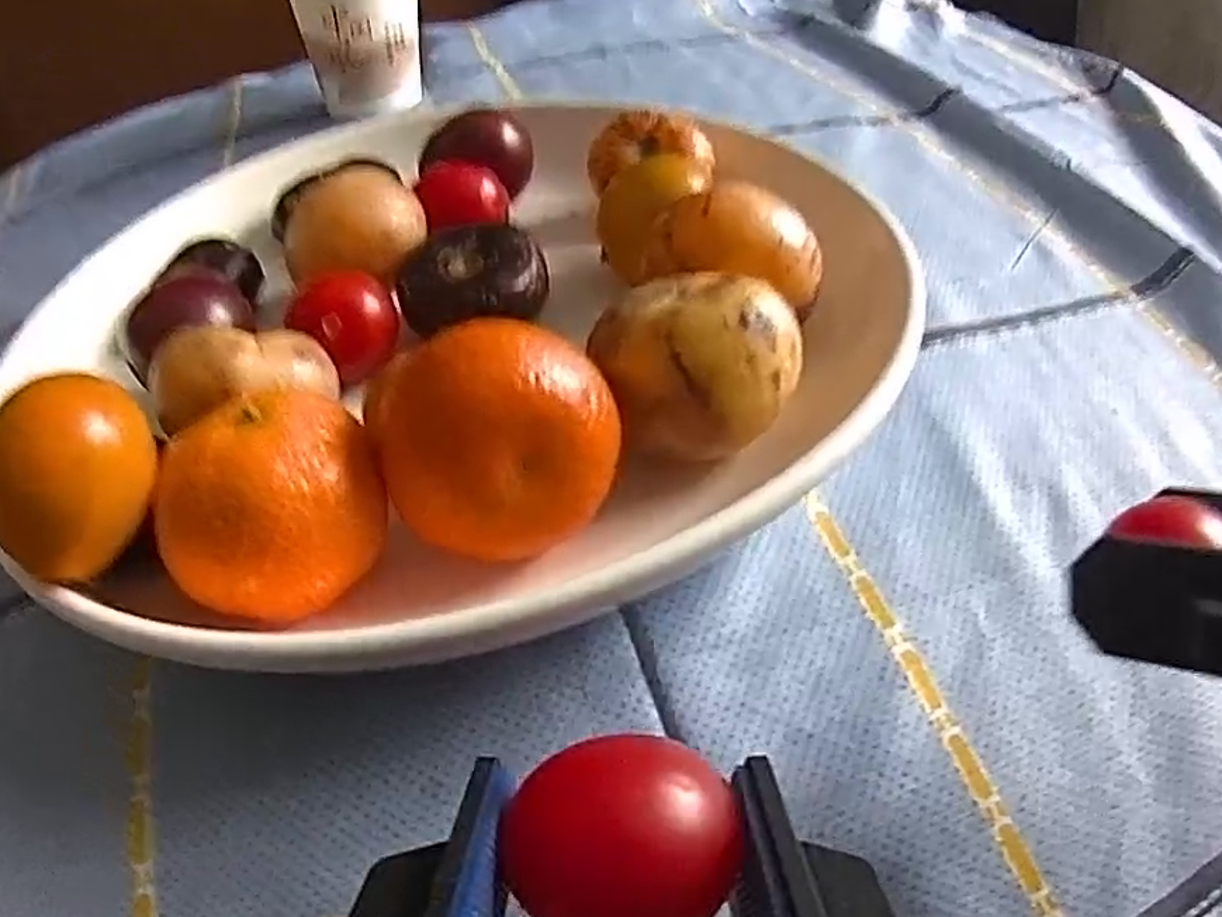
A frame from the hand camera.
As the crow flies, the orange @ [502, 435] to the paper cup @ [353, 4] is 34.7 centimeters.
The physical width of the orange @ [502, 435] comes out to 4.3 centimeters.
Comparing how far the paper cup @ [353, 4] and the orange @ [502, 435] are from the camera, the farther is the paper cup.
